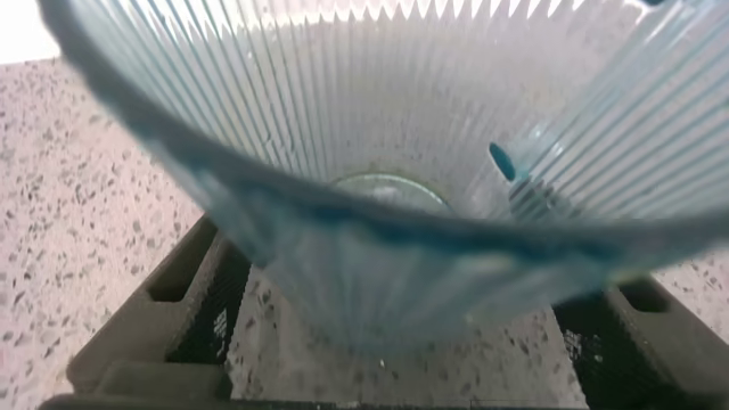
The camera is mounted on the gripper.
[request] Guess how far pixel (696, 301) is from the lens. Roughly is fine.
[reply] Around 13 centimeters.
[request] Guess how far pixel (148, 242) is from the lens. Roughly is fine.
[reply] Around 13 centimeters.
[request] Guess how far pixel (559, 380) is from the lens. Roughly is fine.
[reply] Around 12 centimeters.
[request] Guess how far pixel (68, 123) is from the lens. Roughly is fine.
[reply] Around 15 centimeters.
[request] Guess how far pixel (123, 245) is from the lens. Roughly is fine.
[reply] Around 13 centimeters.
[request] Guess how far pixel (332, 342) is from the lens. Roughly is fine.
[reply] Around 12 centimeters.
